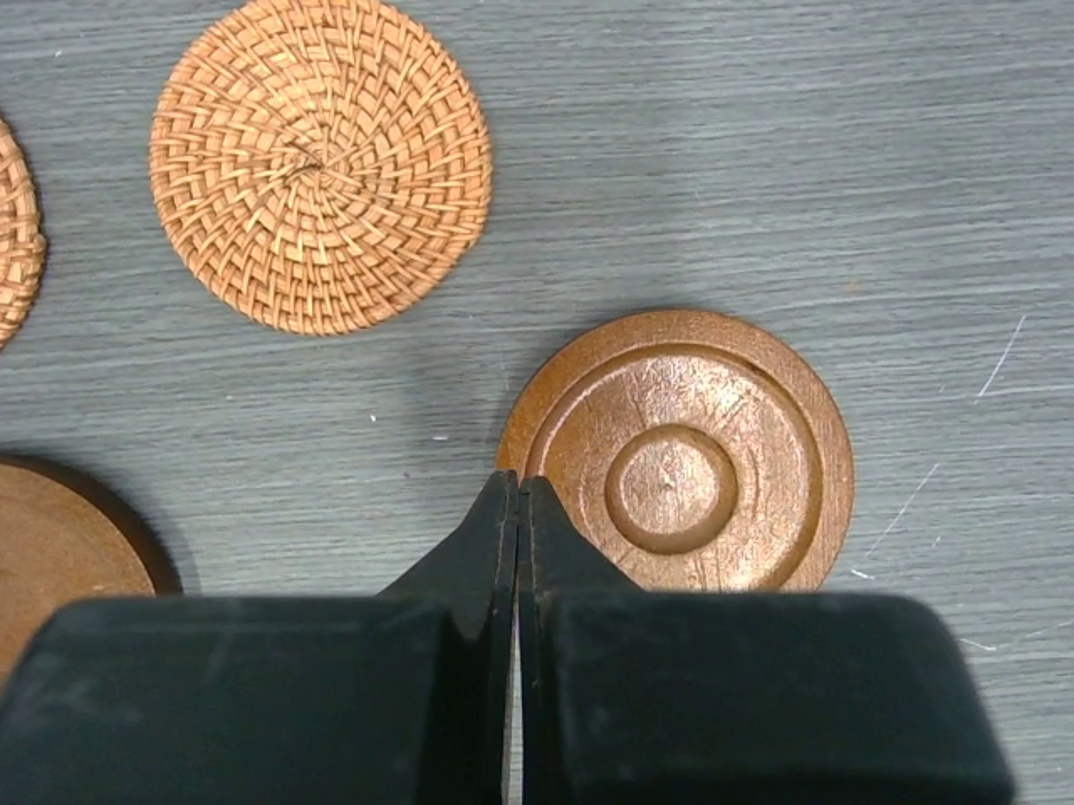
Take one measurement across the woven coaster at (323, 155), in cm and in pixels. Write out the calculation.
True size ≈ 9.8 cm
Edge pixels: (151, 167), (490, 167)
Size in pixels = 490 - 151 = 339 px
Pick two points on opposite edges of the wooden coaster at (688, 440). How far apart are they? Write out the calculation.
True size ≈ 10.6 cm
Edge pixels: (570, 344), (831, 565)
Size in pixels = √((831 - 570)² + (565 - 344)²) = 342 px
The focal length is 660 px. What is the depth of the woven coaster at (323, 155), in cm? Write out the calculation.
Depth = focal length · true size / size in pixels = 660 · 9.8 / 339 = 19.1 cm
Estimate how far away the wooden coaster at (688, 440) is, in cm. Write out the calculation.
Depth = focal length · true size / size in pixels = 660 · 10.6 / 342 = 20.5 cm
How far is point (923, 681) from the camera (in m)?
0.03
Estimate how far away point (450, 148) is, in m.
0.19
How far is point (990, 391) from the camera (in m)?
0.21
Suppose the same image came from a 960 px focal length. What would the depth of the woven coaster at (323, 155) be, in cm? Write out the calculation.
Depth = focal length · true size / size in pixels = 960 · 9.8 / 339 = 27.8 cm
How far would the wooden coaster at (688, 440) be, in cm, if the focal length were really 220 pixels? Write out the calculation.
Depth = focal length · true size / size in pixels = 220 · 10.6 / 342 = 6.8 cm
